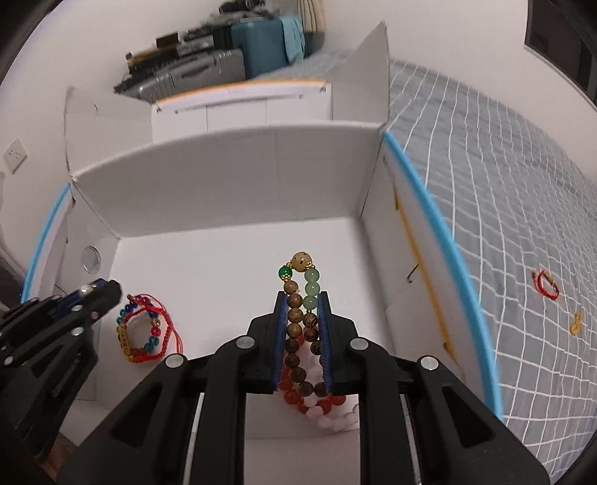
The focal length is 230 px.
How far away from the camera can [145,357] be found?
0.534 ft

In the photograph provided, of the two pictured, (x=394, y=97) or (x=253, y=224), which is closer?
(x=253, y=224)

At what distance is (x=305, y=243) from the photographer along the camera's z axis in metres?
0.25

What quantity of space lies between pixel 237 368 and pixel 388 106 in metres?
0.21

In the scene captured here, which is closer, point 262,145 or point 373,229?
point 262,145

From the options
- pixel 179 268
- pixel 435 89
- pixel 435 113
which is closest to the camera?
pixel 179 268

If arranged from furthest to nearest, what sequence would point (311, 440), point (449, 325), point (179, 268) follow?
1. point (179, 268)
2. point (311, 440)
3. point (449, 325)

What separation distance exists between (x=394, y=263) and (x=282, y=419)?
0.16m

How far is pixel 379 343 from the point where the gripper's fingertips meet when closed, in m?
0.10

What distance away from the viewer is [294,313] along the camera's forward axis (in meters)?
0.11

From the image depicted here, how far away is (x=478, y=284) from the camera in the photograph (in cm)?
21.7

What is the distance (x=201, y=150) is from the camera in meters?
0.17

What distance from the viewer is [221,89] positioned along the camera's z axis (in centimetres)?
32.8

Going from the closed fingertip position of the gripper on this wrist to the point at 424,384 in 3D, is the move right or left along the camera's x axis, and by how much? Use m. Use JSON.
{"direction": "right", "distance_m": 0.034}

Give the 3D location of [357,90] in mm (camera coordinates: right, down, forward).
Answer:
(64, -187, 232)

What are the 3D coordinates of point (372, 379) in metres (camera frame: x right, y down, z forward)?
(0.020, 0.040, 0.056)

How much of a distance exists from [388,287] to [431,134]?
463mm

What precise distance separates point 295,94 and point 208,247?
0.996ft

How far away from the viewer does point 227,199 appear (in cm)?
22.4

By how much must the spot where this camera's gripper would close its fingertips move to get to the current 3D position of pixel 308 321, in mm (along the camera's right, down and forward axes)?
(0, 2, -21)

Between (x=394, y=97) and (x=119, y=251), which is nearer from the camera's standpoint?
(x=119, y=251)

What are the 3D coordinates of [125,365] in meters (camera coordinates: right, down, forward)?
(-0.189, 0.129, 0.159)

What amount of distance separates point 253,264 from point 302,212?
0.254 feet

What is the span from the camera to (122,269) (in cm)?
22.1

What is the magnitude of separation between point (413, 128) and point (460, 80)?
26.23 inches

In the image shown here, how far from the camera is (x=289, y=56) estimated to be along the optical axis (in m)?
0.78

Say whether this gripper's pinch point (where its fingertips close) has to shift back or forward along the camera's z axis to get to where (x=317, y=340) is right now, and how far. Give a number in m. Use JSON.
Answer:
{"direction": "back", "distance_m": 0.022}
